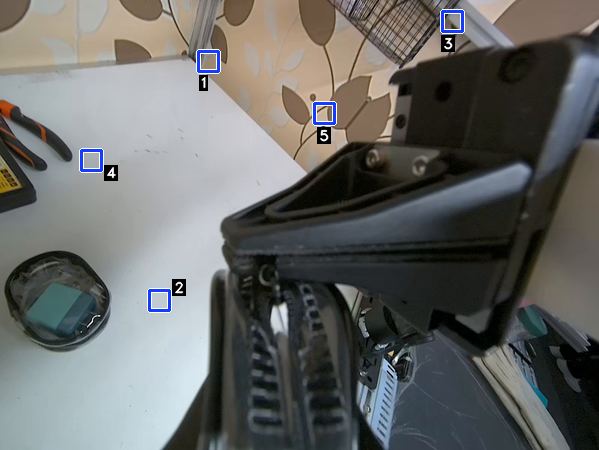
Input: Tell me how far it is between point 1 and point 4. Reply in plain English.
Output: Looks like 51.7 cm.
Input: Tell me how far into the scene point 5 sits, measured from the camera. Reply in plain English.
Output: Somewhere near 66.7 cm.
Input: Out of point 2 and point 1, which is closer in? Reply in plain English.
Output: Point 2 is closer.
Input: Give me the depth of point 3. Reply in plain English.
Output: The depth is 47.6 cm.
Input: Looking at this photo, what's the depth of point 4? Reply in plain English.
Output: Close to 36.9 cm.
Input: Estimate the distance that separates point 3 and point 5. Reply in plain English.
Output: roughly 28.9 cm
